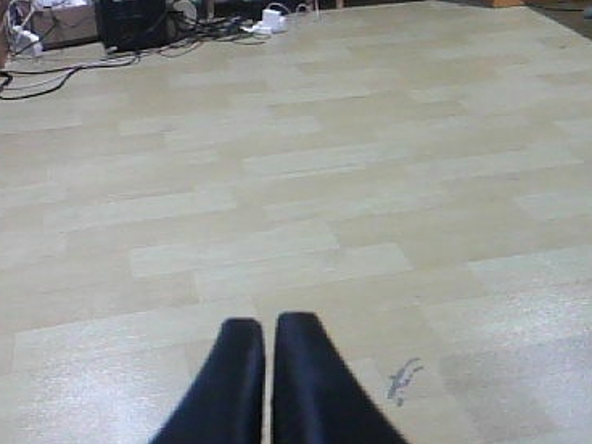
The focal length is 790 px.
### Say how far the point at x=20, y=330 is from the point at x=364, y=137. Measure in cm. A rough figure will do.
118 cm

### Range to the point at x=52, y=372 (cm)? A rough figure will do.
149 cm

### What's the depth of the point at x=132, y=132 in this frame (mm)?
2425 mm

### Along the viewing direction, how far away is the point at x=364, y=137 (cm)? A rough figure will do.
237 cm

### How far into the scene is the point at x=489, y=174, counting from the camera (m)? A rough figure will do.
2.14 m

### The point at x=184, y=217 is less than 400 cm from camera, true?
Yes

